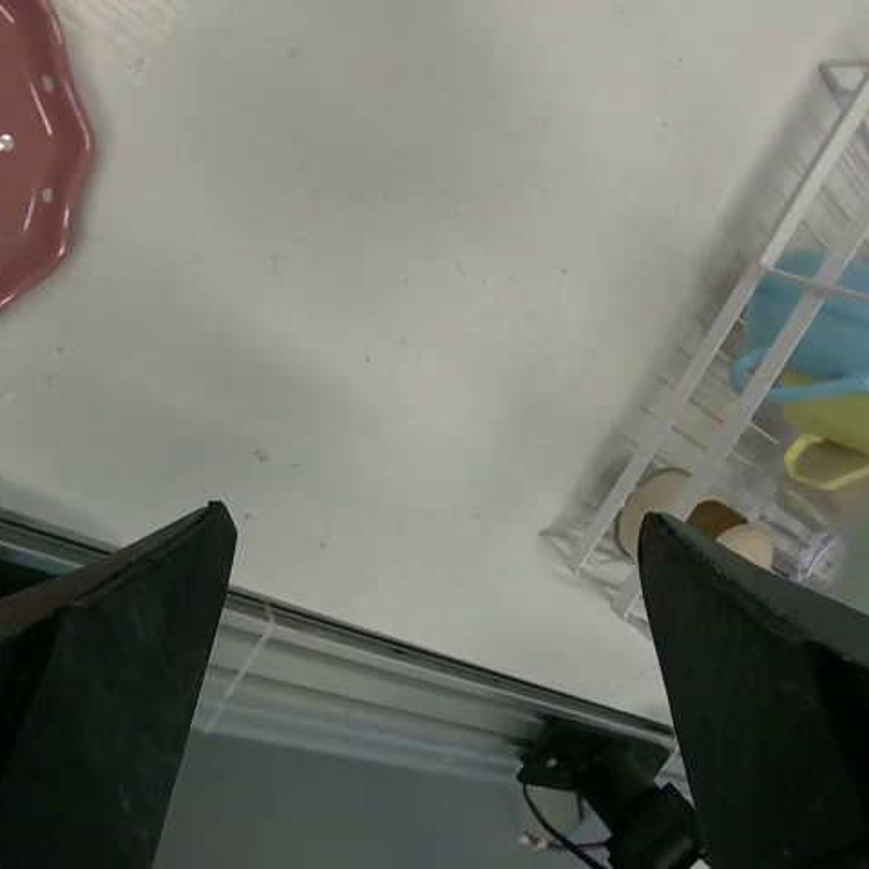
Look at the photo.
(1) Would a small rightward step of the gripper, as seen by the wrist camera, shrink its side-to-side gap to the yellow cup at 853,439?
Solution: yes
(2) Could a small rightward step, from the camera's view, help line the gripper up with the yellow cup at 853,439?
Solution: yes
